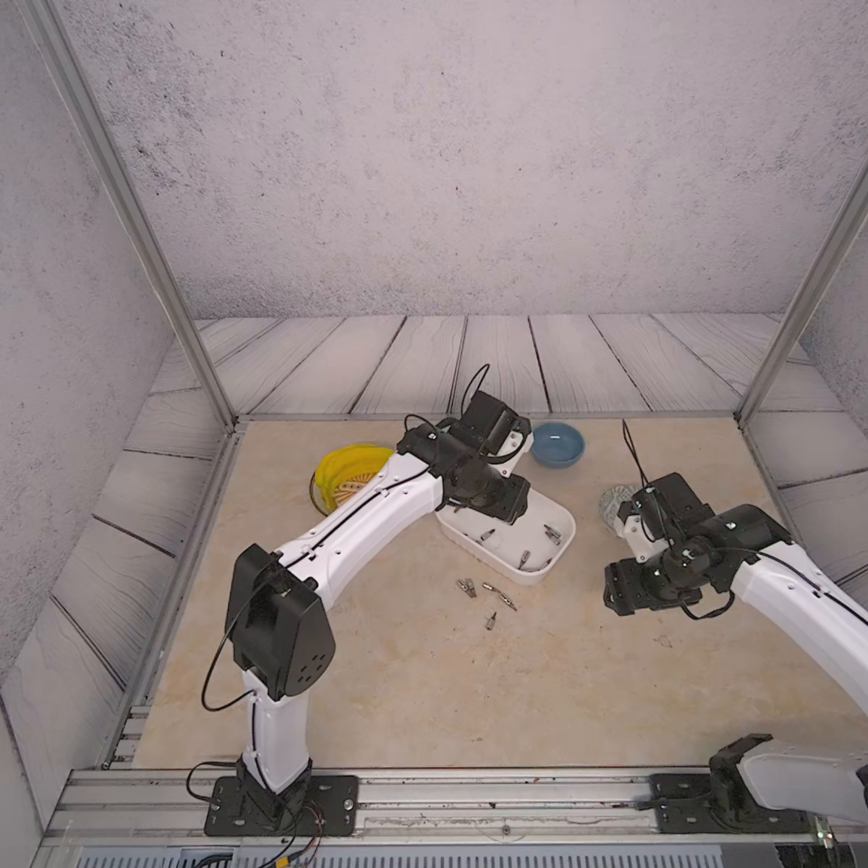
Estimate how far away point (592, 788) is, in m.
0.77
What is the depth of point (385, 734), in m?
0.81
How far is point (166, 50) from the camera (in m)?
0.75
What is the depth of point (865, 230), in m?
0.91
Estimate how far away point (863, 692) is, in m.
0.45
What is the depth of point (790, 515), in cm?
111.2
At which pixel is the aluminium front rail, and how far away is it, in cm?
(406, 820), 73.6 cm
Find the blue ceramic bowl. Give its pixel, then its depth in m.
(554, 445), 1.161 m
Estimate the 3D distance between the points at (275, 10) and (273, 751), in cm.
91.6
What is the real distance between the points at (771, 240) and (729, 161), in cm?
17.7
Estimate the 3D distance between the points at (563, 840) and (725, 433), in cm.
87.4
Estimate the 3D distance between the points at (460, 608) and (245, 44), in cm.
89.7
